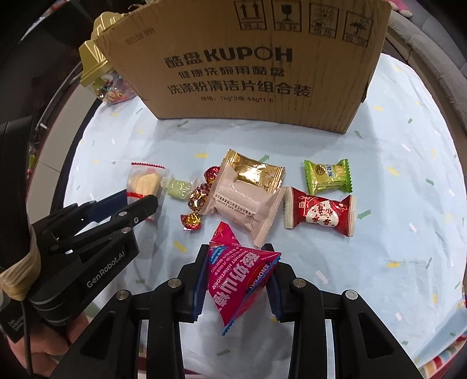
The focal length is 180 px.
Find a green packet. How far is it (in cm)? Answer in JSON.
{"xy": [327, 176], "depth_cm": 14.0}
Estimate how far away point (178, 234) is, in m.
0.167
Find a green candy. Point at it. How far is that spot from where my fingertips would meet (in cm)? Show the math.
Where the fingertips would meet: at (237, 250), depth ≈ 12.9 cm
Green candy: at (179, 189), depth ≈ 17.3 cm
Forward = object depth - fingertip depth = 17.3 - 12.9 = 4.4 cm
Right of the fingertips ≈ -5.7 cm
Down from the fingertips ≈ -4.7 cm
Straight-line distance = √(forward² + right² + down²) = √(4.4² + (-5.7)² + (-4.7)²) = 8.6 cm
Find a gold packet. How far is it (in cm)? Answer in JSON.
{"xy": [254, 172], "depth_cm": 16.0}
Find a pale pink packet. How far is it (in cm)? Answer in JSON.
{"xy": [242, 204], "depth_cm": 13.6}
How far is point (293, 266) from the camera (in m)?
0.139
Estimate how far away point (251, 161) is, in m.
0.164
